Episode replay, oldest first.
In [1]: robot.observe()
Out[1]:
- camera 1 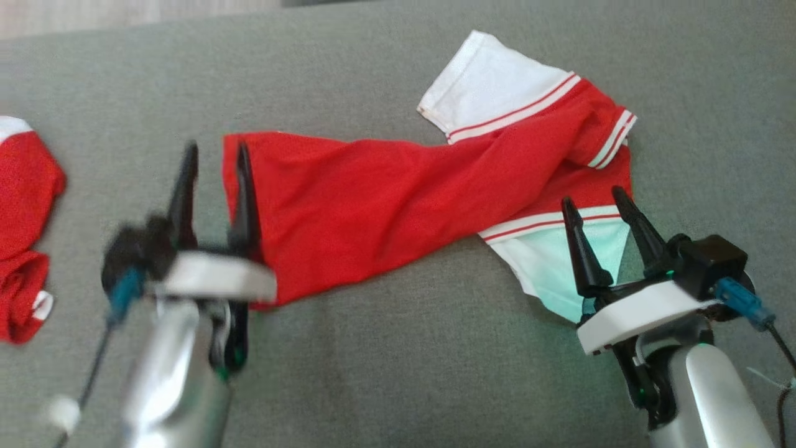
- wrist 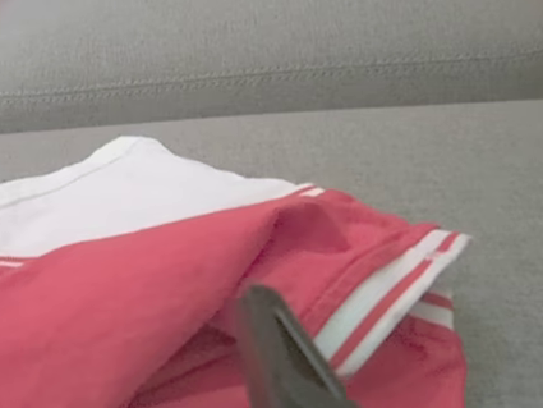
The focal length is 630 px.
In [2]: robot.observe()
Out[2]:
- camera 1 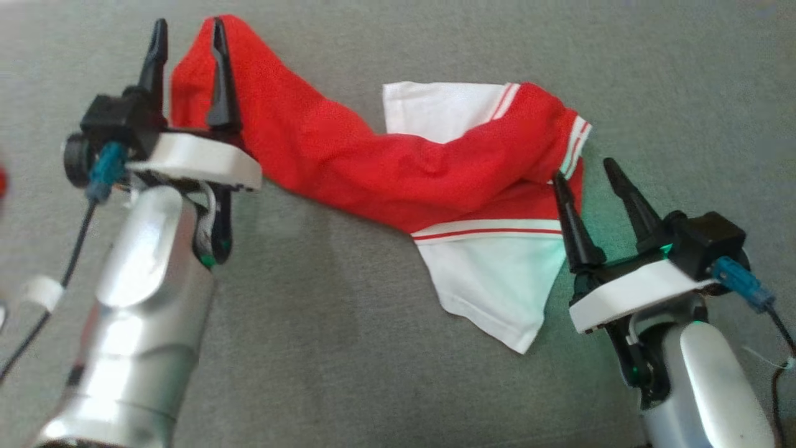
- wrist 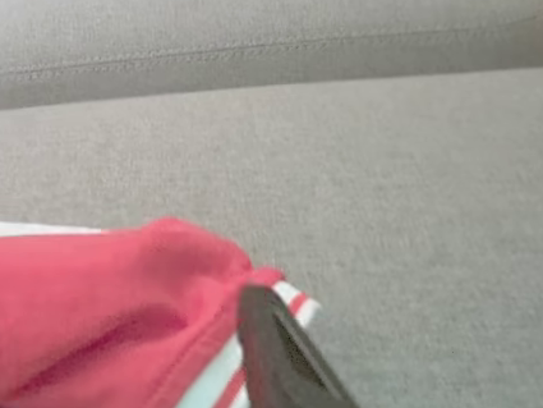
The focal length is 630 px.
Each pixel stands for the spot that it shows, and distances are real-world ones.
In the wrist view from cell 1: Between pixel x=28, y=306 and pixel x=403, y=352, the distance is 11.9 centimetres.
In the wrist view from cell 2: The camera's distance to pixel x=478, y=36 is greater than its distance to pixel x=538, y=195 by 25.2 centimetres.
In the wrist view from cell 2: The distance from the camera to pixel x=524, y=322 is 22.0 centimetres.
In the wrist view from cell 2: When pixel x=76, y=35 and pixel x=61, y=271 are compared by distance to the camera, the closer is pixel x=61, y=271.
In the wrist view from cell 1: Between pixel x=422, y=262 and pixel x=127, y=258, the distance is 9.3 centimetres.
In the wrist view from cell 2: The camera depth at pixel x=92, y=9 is 52.4 centimetres.
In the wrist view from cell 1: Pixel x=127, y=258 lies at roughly 19.8 centimetres from the camera.
